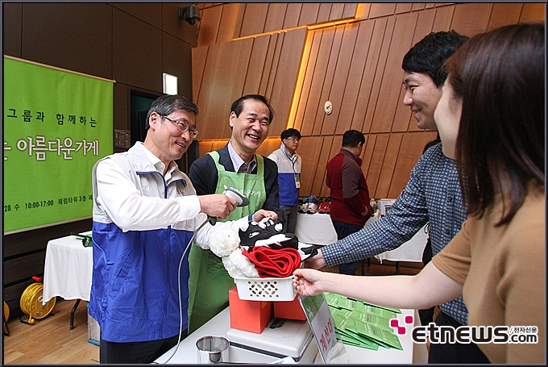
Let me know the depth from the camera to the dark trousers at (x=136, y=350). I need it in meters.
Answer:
~1.62 m
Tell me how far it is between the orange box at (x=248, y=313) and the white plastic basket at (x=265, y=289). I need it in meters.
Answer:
~0.13 m
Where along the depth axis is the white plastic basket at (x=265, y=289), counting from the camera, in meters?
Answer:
~1.30 m
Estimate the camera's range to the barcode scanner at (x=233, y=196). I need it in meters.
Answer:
~1.68 m
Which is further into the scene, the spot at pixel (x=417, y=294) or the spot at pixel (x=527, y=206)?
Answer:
The spot at pixel (x=417, y=294)
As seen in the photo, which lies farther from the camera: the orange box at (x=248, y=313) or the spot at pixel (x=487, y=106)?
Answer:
The orange box at (x=248, y=313)
